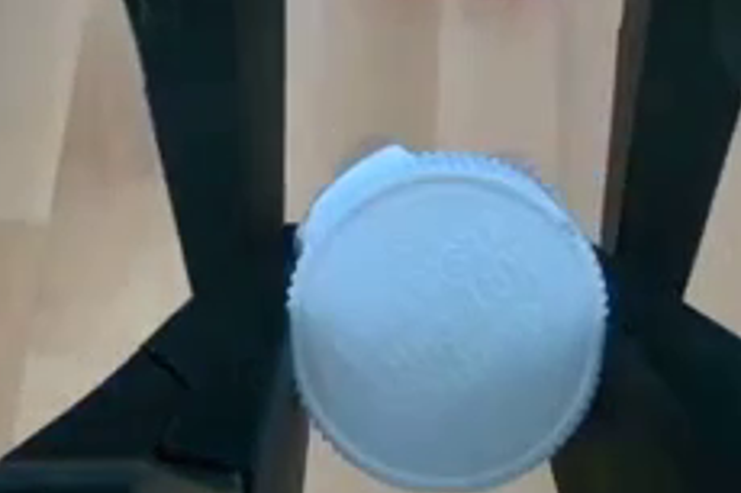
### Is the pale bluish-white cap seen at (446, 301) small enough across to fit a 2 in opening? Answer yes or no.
Yes.

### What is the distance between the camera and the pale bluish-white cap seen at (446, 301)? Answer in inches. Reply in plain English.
The pale bluish-white cap seen at (446, 301) sits 3.4 in from the camera.

